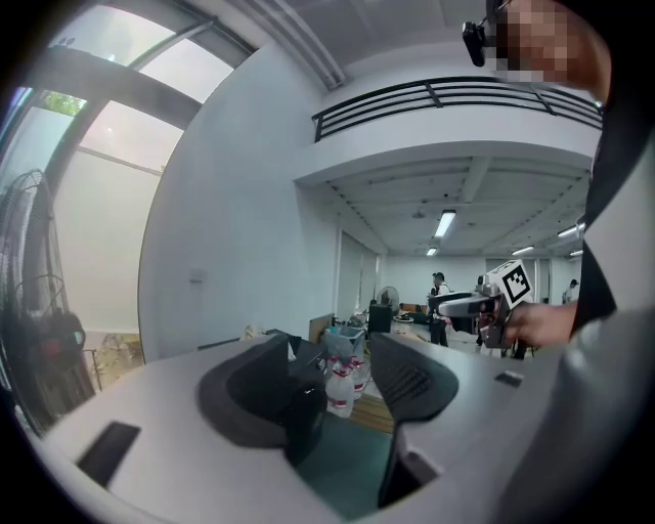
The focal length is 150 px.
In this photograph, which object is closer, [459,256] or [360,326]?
[360,326]

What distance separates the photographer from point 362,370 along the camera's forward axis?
5.478ft

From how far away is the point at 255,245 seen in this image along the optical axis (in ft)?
4.227

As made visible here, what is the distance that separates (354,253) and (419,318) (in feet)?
10.679

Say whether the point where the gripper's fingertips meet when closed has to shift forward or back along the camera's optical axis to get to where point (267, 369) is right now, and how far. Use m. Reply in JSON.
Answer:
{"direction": "back", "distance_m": 0.042}

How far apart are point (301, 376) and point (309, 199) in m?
1.899

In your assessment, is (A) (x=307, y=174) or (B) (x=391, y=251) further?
(B) (x=391, y=251)

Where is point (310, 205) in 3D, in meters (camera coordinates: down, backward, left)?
(-0.741, -1.970, 0.224)

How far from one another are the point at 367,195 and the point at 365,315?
317.8 cm

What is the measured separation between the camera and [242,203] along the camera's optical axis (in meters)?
1.157

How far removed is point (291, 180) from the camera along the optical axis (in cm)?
163.5

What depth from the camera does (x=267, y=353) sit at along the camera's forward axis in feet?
0.231

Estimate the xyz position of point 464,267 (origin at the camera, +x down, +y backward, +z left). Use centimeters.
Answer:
(22.9, -428.3, -468.8)

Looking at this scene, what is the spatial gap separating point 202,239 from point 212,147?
73.3 centimetres

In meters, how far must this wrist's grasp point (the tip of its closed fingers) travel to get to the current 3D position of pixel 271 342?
0.051

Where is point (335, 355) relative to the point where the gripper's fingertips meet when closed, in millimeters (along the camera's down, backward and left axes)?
(1220, -1769, -95)

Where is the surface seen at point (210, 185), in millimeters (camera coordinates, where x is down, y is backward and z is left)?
(-559, -915, 868)

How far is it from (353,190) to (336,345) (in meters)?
2.307

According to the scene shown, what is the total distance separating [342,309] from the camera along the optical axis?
3.321 m

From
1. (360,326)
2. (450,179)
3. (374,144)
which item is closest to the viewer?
(374,144)

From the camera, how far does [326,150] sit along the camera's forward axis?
4.823 ft

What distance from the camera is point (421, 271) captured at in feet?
16.532

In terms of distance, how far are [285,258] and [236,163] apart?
3.321 feet

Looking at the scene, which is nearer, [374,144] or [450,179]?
[374,144]

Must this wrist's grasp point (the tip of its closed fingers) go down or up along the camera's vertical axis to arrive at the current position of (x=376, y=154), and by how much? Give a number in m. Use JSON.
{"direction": "up", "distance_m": 1.008}

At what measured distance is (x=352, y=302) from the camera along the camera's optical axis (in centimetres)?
382.8

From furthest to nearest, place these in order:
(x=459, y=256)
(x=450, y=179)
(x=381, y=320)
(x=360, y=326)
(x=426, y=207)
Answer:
1. (x=459, y=256)
2. (x=360, y=326)
3. (x=381, y=320)
4. (x=426, y=207)
5. (x=450, y=179)
